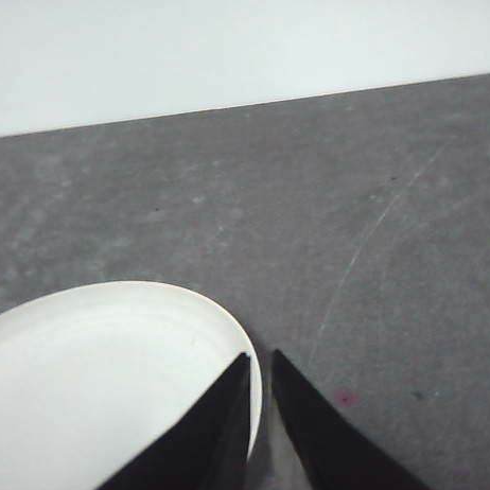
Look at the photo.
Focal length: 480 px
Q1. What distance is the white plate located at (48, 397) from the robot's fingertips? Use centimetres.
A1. Around 20.3 cm

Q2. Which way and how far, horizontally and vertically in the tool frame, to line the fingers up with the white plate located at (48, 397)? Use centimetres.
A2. 12.1 cm to the left, 10.6 cm down

